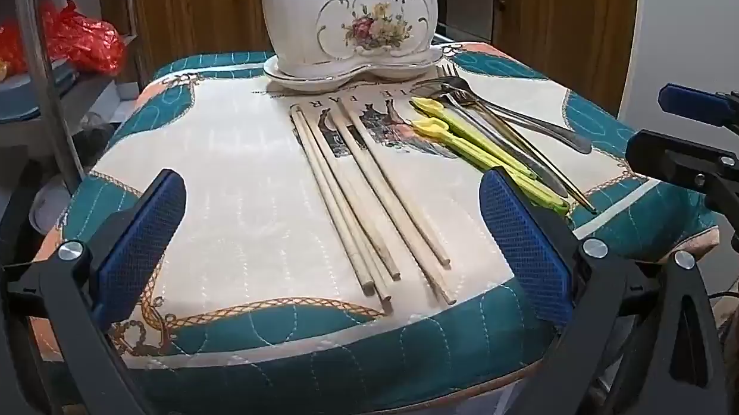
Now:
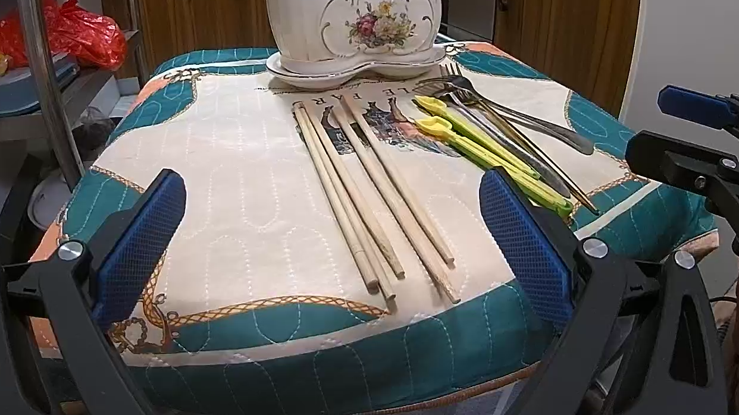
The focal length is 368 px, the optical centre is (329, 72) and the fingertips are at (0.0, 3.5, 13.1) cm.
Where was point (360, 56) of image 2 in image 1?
[356, 59]
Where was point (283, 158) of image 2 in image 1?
[280, 161]
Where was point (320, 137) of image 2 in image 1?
[317, 140]
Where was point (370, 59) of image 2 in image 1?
[367, 61]
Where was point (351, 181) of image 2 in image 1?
[347, 184]
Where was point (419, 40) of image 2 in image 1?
[415, 42]
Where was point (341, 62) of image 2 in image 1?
[338, 65]
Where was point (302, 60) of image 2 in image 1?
[299, 63]
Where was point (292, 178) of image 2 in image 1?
[289, 182]
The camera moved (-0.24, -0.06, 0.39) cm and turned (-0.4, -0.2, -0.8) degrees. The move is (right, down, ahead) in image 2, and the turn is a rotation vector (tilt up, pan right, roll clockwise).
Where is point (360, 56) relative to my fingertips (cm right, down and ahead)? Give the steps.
Match in image 1: (356, 59)
Lens distortion: small
Without the rotation = (356, 59) rotated by (0.4, 0.2, 0.8) degrees = (357, 57)
Parallax in x = 357 - 360 = -3 px, too small to triangulate
Estimated depth ~ 35.1 cm
Right of the camera = (x - centre x) * depth / focal length = (360 - 329) * 35.1 / 368 = 3.0 cm
Down from the camera = (y - centre y) * depth / focal length = (56 - 72) * 35.1 / 368 = -1.5 cm
From the fingertips = (right, down, depth) - fingertips = (3.0, -1.5, 35.1) - (0.0, 3.5, 13.1) = (3.0, -5.0, 22.0) cm
Between the fingers? no
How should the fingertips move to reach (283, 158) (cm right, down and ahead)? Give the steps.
Match in image 1: (280, 161)
Lens distortion: small
Without the rotation = (280, 161) rotated by (0.4, 0.2, 0.8) degrees = (280, 158)
Parallax in x = 280 - 283 = -3 px, too small to triangulate
Estimated depth ~ 23.8 cm
Right of the camera = (x - centre x) * depth / focal length = (283 - 329) * 23.8 / 368 = -3.0 cm
Down from the camera = (y - centre y) * depth / focal length = (158 - 72) * 23.8 / 368 = 5.6 cm
From the fingertips = (right, down, depth) - fingertips = (-3.0, 5.6, 23.8) - (0.0, 3.5, 13.1) = (-3.0, 2.1, 10.7) cm
Between the fingers? no
